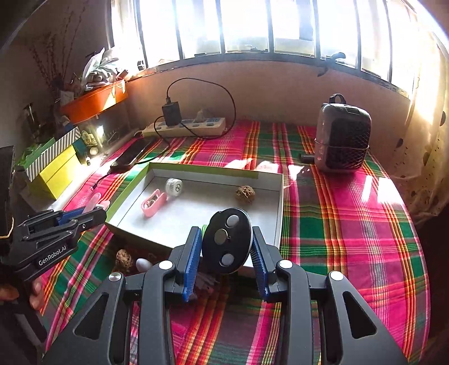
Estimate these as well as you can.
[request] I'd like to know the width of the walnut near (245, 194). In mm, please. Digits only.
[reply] 27
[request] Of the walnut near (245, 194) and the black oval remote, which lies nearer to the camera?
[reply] black oval remote
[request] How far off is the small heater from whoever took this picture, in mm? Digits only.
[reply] 223
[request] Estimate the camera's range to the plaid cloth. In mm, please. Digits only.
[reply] 205
